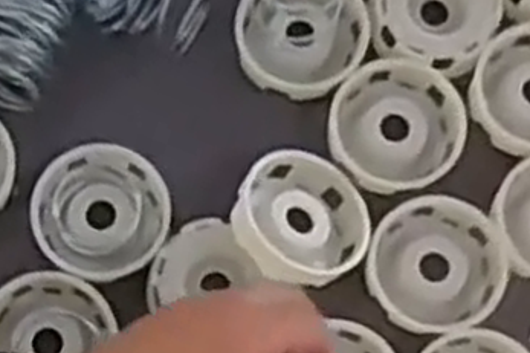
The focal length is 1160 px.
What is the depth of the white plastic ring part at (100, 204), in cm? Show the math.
Edge pixels: (29, 212), (172, 212)
Actual size ≈ 7.3 cm
Size in pixels = 172 - 29 = 143 px
Depth = focal length * actual size / size in pixels = 1160 * 7.3 / 143 = 59.2 cm
